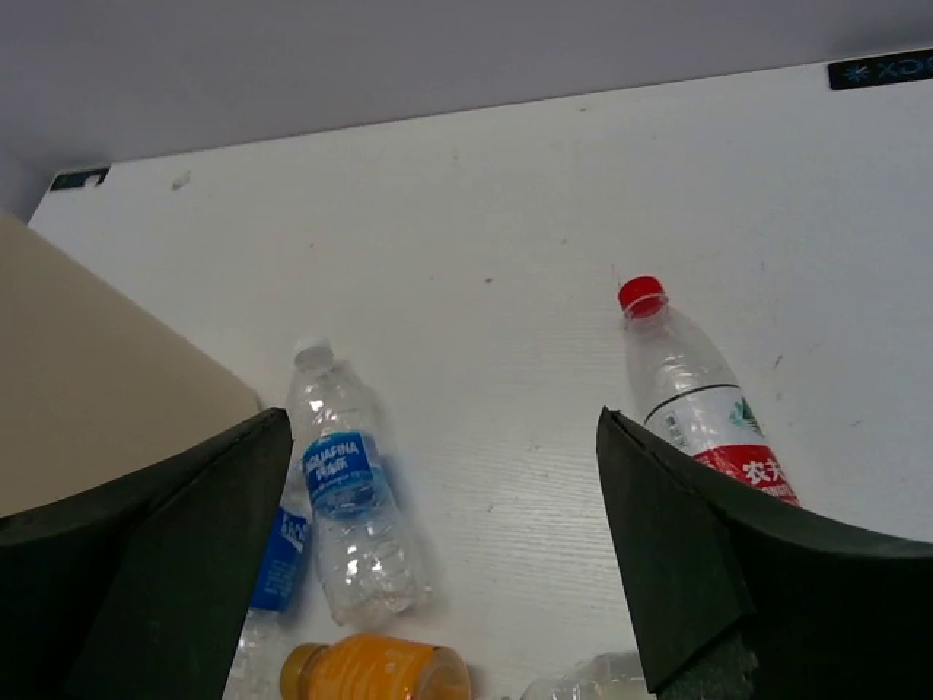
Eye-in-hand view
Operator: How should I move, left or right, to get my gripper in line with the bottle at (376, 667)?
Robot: left
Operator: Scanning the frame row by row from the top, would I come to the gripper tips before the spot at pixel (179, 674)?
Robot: yes
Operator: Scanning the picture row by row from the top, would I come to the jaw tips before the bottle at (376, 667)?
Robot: yes
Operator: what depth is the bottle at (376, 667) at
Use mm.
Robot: 322
